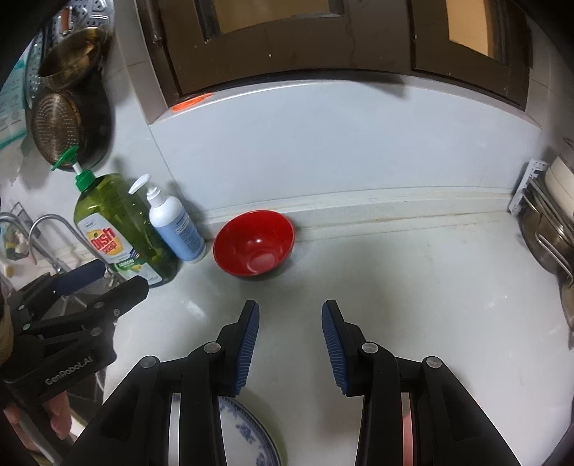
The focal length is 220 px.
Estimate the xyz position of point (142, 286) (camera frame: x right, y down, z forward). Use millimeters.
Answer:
(-101, 27, 124)

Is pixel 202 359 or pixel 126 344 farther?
pixel 126 344

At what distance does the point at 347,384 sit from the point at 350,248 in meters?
0.283

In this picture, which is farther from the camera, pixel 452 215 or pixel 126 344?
pixel 452 215

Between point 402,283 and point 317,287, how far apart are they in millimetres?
124

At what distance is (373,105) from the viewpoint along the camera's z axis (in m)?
0.223

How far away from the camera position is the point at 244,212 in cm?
36.0

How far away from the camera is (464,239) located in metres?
0.308

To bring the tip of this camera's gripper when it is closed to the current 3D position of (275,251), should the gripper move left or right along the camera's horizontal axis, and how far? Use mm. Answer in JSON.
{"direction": "left", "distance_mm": 24}

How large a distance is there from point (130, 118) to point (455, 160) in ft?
1.658

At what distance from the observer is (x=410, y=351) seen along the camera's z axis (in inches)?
8.77

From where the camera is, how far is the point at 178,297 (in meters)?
0.324

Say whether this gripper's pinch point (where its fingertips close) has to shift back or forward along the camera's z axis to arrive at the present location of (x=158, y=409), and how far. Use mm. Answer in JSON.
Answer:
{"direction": "back", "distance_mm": 81}

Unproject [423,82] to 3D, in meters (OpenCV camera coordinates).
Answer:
(0.185, -0.229, 0.201)

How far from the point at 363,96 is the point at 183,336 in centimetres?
40.7

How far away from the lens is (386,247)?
0.326 m

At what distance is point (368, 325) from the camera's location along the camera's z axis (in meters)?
0.256

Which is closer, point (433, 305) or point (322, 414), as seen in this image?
point (322, 414)

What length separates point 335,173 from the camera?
12.19 inches

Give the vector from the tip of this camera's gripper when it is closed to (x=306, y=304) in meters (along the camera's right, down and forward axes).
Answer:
(0.021, 0.042, 0.160)

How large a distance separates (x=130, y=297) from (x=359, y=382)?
0.443ft

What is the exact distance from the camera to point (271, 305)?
0.970 feet

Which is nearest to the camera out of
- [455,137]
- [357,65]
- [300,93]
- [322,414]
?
[357,65]

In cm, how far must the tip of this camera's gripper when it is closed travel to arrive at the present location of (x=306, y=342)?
15.3

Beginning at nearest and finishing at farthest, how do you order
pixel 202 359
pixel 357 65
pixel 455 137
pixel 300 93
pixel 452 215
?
pixel 202 359
pixel 357 65
pixel 300 93
pixel 455 137
pixel 452 215

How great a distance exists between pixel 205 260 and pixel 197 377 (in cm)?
32.6

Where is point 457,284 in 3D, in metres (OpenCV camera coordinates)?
(0.254, 0.057, 0.262)
